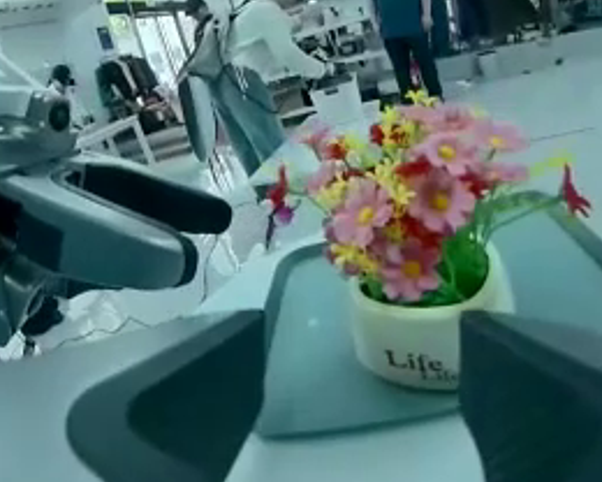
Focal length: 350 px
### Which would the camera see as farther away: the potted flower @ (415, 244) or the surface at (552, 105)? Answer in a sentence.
Of the potted flower @ (415, 244) and the surface at (552, 105), the one sitting further away is the surface at (552, 105).

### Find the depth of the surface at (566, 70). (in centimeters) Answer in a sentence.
From where the picture was taken, the surface at (566, 70) is about 260.8 cm away.

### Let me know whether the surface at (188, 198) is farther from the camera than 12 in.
Nope.

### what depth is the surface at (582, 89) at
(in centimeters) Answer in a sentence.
The distance between the lens and the surface at (582, 89) is 214.8 cm.

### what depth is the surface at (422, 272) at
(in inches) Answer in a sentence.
The surface at (422, 272) appears at a camera distance of 7.9 in.

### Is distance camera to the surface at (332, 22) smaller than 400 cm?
Yep.

